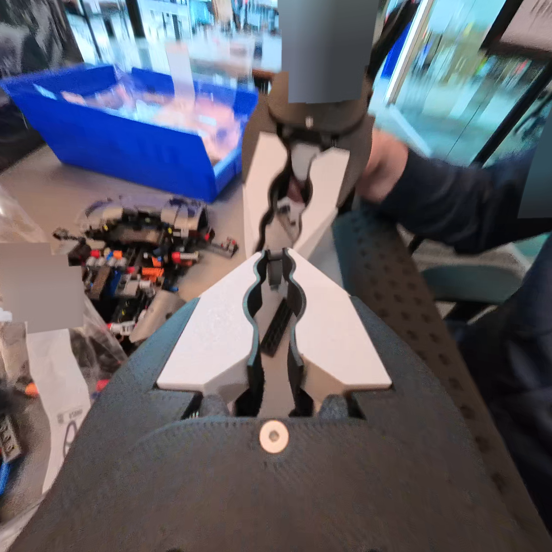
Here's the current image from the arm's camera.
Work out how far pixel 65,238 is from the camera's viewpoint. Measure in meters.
0.22 m
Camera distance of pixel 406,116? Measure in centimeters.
329 cm
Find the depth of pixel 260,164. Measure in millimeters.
174 mm
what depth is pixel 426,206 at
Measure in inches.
11 in
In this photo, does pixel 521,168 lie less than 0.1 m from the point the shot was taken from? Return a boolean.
false
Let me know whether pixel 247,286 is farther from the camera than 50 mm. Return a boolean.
true
